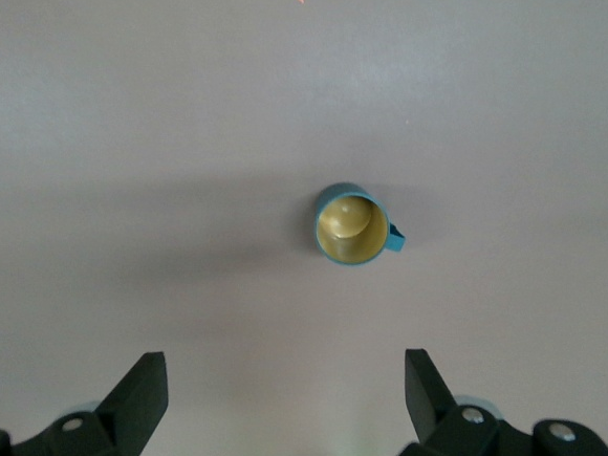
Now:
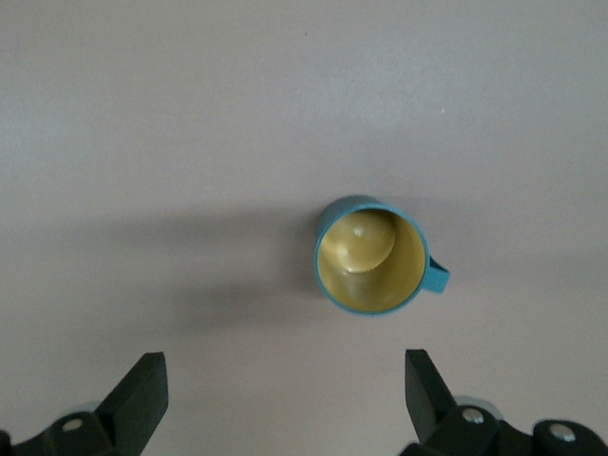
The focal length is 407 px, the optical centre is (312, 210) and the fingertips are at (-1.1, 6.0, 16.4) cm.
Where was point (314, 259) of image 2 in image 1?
[314, 228]
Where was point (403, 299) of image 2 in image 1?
[372, 255]
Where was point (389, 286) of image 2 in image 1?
[365, 247]
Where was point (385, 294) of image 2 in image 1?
[361, 252]
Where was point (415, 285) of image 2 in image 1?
[381, 246]
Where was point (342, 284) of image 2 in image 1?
[333, 245]
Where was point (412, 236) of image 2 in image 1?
[380, 214]
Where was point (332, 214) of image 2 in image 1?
[327, 197]
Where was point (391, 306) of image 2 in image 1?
[364, 260]
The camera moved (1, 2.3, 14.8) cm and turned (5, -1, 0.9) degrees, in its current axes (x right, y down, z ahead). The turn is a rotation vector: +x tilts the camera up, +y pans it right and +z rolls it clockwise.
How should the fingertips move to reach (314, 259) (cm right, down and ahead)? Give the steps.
Match in image 1: (314, 228)
Lens distortion: small
With the camera's turn undone = (314, 228) rotated by (-5, 1, -0.9) degrees = (322, 264)
Disparity in x = 322 − 314 = 8 px, too small to triangulate
Depth ≈ 28.5 cm
Right of the camera = (x − centre x) × depth ÷ focal length = (314 − 312) × 28.5 ÷ 407 = 0.1 cm
Down from the camera = (y − centre y) × depth ÷ focal length = (259 − 210) × 28.5 ÷ 407 = 3.4 cm
From the fingertips = (right, down, depth) − fingertips = (0.1, 3.4, 28.5) − (-1.1, 6.0, 16.4) = (1.2, -2.6, 12.1) cm
Would closing now pinch that exact spot? no
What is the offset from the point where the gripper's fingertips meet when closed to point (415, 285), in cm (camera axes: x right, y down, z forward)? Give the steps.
Match in image 1: (381, 246)
Lens distortion: small
With the camera's turn undone = (381, 246) rotated by (-5, 1, -0.9) degrees = (390, 281)
Disparity in x = 390 − 415 = -25 px
Pixels from centre = 390 − 312 = 78 px
Depth = (focal length × move right − pixels from centre × move ahead) ÷ disparity = (407 × 1 − 78 × 14.8) ÷ (-25) = (407 − 1154.4) ÷ (-25) = -747.4 ÷ (-25) = 29.9 cm
Right of the camera = (x − centre x) × depth ÷ focal length = (415 − 312) × 29.9 ÷ 407 = 7.6 cm
Down from the camera = (y − centre y) × depth ÷ focal length = (285 − 210) × 29.9 ÷ 407 = 5.5 cm
From the fingertips = (right, down, depth) − fingertips = (7.6, 5.5, 29.9) − (-1.1, 6.0, 16.4) = (8.7, -0.5, 13.5) cm
Would closing now pinch that exact spot? no
